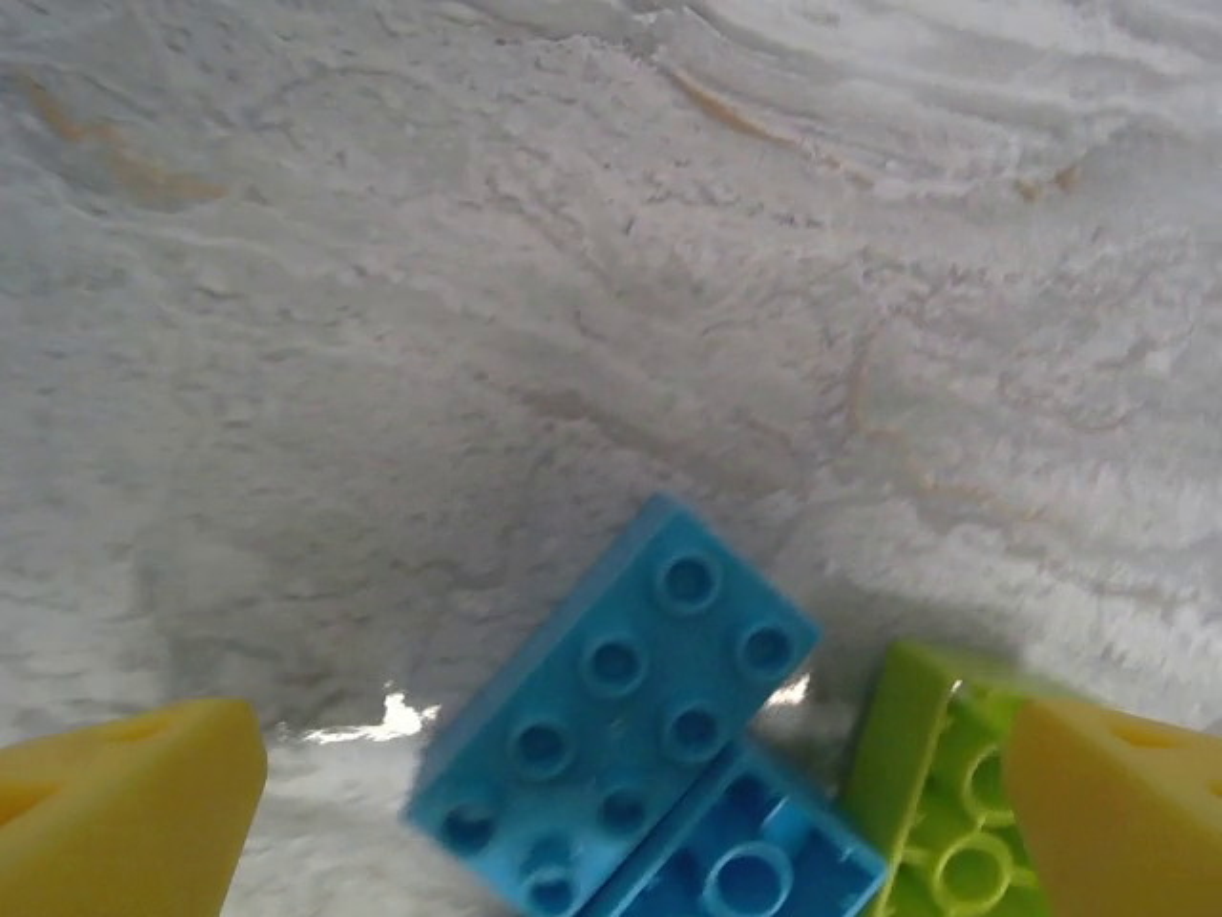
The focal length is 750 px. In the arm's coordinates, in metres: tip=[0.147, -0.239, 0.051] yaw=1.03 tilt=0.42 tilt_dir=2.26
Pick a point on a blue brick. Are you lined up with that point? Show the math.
Blue brick: at (673, 640)
Spot straight below the gripper: (613, 691)
Error right in the picture ≈ 0.009 m
Error up in the picture ≈ 0.007 m
Picture right, in the arm's axes = (cos(yaw), sin(yaw)) = (cos(1.03), sin(1.03)) = (0.515, 0.857)
Picture up, in the arm's axes = (-sin(yaw), cos(yaw)) = (-0.857, 0.515)
Move = error right · picture right + error up · picture up = 0.009 · (0.515, 0.857) + 0.007 · (-0.857, 0.515) = (-0.001, 0.011) m
Target = tip + move = (0.147, -0.239) + (-0.001, 0.011) = (0.146, -0.228) m
Distance to move = √((-0.001)² + 0.011²) = 0.011 m
Lined up (within 0.02 m)? 0.011 < 0.02, so yes
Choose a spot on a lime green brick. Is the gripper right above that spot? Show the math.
Lime green brick: at (927, 801)
Spot straight below the gripper: (613, 691)
Error right in the picture ≈ 0.053 m
Error up in the picture ≈ -0.024 m
Picture right, in the arm's axes = (cos(yaw), sin(yaw)) = (cos(1.03), sin(1.03)) = (0.515, 0.857)
Picture up, in the arm's axes = (-sin(yaw), cos(yaw)) = (-0.857, 0.515)
Move = error right · picture right + error up · picture up = 0.053 · (0.515, 0.857) + (-0.024) · (-0.857, 0.515) = (0.048, 0.033) m
Target = tip + move = (0.147, -0.239) + (0.048, 0.033) = (0.195, -0.206) m
Distance to move = √(0.048² + 0.033²) = 0.058 m
Lined up (within 0.02 m)? 0.058 ≥ 0.02, so no
